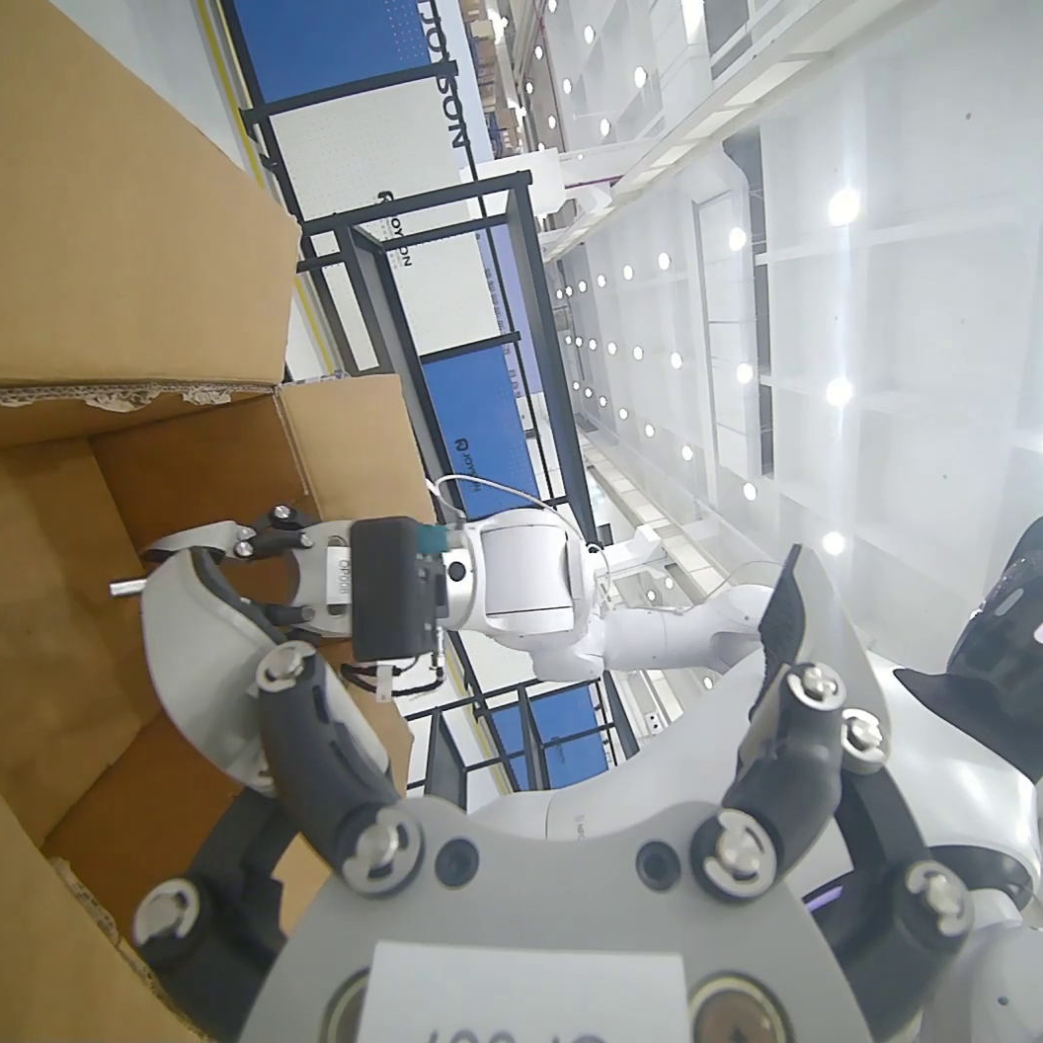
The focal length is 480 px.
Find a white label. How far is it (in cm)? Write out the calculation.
Position in the image: (336, 555)
Endpoints: (338, 547), (338, 603)
Span in pixels = 603 - 547 = 56 px
Actual span ~ 3.4 cm
Depth = focal length * actual span / span in pixels = 480 * 3.4 / 56 = 29.1 cm
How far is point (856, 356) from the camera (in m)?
4.887
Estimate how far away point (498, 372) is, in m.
2.957
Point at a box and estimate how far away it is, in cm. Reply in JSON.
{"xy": [125, 273], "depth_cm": 18.5}
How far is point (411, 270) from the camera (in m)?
2.639
